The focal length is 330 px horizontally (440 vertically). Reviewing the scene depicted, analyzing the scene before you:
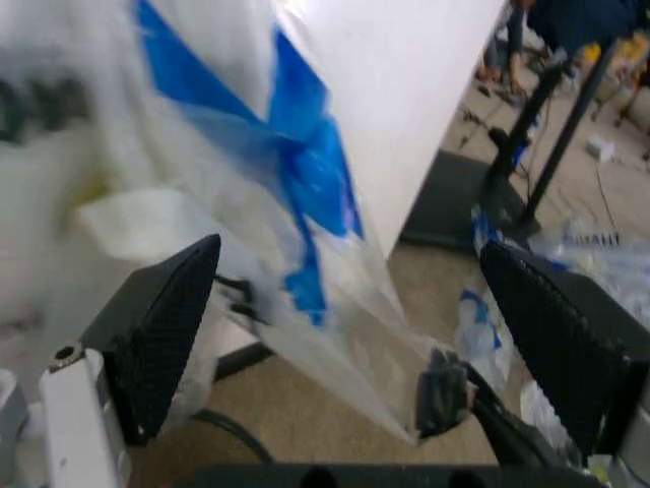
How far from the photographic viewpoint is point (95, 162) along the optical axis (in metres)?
0.25

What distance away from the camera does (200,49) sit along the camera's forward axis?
0.26 meters

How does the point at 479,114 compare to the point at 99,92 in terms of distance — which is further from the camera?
the point at 479,114

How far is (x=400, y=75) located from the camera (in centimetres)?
44.5

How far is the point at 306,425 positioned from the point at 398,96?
1.503 ft

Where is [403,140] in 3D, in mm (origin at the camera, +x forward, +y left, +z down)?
(530, -130, -124)

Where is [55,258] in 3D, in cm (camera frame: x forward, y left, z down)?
(25.8, 21.2, 0.9)

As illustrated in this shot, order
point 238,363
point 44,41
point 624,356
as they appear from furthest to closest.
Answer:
point 238,363, point 44,41, point 624,356

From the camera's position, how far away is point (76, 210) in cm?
25.6

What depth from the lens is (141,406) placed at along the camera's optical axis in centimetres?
7.6

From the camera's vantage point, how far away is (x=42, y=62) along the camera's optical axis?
7.89 inches

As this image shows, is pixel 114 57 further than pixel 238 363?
No

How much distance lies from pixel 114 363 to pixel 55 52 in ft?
0.69

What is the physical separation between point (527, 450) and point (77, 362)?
0.24m

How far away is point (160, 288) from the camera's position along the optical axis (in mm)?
88

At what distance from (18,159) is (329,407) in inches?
22.04

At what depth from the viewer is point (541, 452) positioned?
205 mm

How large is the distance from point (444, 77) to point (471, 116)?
165.8 centimetres

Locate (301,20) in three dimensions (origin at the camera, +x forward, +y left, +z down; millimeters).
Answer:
(322, 21, -164)

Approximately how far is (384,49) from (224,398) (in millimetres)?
497

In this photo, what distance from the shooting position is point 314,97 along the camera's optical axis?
0.24 m

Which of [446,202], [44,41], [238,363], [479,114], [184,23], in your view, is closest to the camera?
[44,41]
